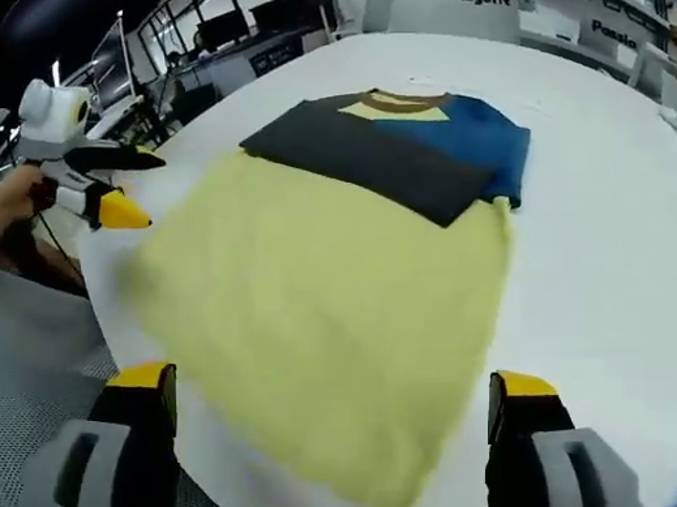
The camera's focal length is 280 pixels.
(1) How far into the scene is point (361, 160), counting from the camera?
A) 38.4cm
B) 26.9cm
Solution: B
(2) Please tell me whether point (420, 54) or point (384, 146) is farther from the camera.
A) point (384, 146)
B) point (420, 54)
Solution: B
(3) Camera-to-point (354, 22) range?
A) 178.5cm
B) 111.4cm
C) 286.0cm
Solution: A
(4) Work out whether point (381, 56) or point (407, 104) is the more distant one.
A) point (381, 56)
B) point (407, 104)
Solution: A
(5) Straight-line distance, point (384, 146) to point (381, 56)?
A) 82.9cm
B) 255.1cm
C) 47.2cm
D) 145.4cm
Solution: C
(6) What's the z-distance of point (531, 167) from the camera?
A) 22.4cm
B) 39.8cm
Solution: A
